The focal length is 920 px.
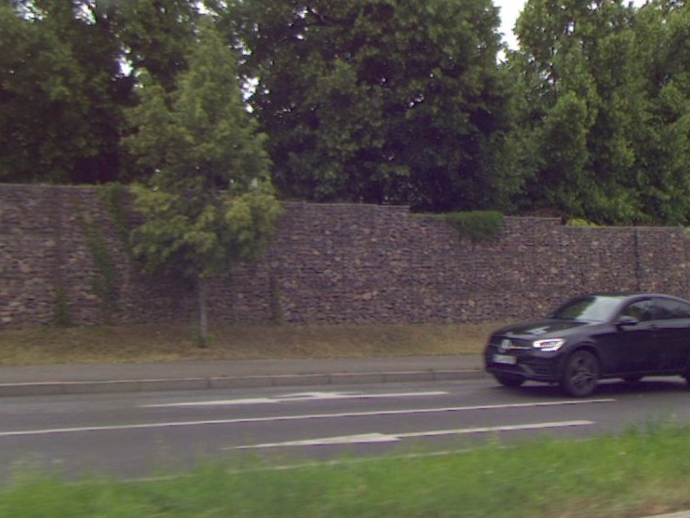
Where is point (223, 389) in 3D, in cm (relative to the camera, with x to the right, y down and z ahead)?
(-173, 180, 1316)

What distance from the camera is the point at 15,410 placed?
35.2ft

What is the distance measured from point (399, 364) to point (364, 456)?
8.98m

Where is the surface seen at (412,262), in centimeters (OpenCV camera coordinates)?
(177, 9, 2352)

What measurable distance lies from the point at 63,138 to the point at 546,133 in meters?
14.8

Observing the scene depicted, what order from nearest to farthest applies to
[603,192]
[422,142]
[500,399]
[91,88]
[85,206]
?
[500,399] < [85,206] < [91,88] < [422,142] < [603,192]

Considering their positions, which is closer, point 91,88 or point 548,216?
point 91,88

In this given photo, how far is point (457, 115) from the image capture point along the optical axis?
2490 centimetres

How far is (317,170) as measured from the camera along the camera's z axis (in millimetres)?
24581

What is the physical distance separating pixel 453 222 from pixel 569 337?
1013 centimetres

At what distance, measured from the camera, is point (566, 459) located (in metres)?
7.01

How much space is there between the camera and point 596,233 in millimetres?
26639

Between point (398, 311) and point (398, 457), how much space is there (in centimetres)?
1561

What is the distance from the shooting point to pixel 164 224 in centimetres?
1839

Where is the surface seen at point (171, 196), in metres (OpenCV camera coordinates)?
(-3.65, -1.27, 19.72)

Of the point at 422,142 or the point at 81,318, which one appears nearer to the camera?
the point at 81,318

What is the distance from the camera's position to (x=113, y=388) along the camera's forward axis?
1299 cm

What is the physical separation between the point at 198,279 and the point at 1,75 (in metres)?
8.78

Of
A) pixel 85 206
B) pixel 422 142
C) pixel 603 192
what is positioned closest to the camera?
pixel 85 206

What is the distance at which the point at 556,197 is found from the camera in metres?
30.3

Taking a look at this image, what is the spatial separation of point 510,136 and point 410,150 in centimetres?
392

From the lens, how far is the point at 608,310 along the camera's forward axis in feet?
54.0
